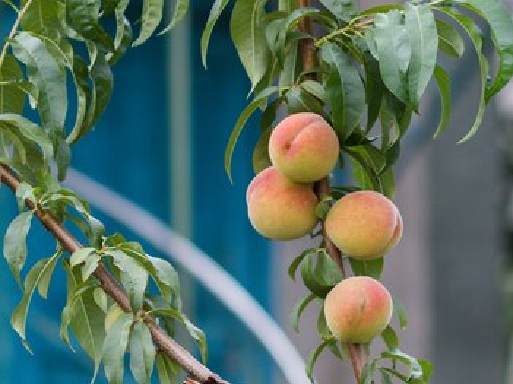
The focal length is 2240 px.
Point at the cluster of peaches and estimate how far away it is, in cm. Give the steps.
Position in the image: (342, 221)
Opposite edges: (278, 124), (380, 332)
Span in pixels = √((380 − 278)² + (332 − 124)²) = 232 px
True span ≈ 19.3 cm
Depth = focal length × true span / span in pixels = 2240 × 19.3 / 232 = 186.3 cm
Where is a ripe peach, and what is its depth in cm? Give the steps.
Position in the image: (364, 225)
Opposite edges: (325, 224), (401, 227)
Span in pixels = √((401 − 325)² + (227 − 224)²) = 76 px
True span ≈ 6.3 cm
Depth = focal length × true span / span in pixels = 2240 × 6.3 / 76 = 185.7 cm
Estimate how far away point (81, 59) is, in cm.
191.8
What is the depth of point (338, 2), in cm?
182.7
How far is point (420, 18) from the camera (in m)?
1.780
